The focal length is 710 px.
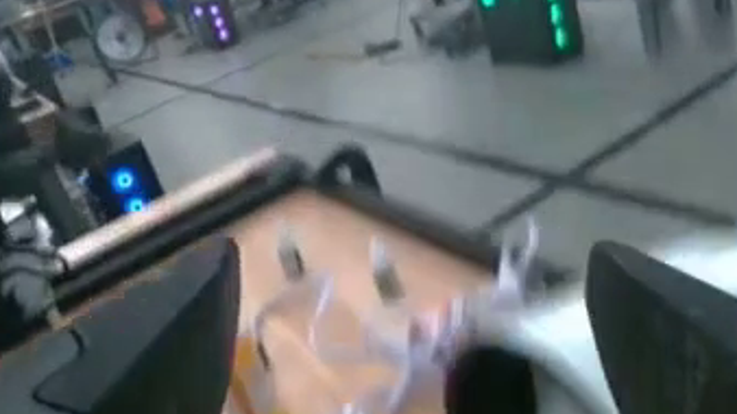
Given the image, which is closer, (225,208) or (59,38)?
(225,208)

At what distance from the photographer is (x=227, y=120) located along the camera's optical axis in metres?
4.216

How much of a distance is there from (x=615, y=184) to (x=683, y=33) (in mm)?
1497

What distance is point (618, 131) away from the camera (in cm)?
275.8

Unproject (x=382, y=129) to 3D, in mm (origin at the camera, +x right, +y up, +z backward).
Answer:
(68, 388, -3533)

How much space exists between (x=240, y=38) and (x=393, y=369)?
5288mm

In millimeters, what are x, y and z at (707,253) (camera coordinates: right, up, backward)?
(118, -16, -251)

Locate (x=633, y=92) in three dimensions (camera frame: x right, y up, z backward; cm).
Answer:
(113.6, 49.4, -305.6)

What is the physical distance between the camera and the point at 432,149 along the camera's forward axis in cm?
313.2

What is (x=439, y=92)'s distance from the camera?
376.4 centimetres

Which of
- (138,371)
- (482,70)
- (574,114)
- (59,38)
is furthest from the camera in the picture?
(59,38)

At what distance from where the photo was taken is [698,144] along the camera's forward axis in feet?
8.171

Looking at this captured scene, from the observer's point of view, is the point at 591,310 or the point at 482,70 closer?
the point at 591,310

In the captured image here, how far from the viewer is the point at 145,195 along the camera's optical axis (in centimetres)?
277.3

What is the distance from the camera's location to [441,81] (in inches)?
155.08

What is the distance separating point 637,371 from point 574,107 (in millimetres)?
3129

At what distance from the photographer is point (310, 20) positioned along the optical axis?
5392 millimetres

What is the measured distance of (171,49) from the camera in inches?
208.24

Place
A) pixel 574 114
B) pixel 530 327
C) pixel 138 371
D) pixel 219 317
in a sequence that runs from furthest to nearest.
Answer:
pixel 574 114 → pixel 530 327 → pixel 219 317 → pixel 138 371

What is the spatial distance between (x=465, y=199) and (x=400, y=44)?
2.417 meters

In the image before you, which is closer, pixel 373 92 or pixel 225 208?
pixel 225 208

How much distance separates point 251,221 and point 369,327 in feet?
0.986

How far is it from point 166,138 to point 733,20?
10.264 ft
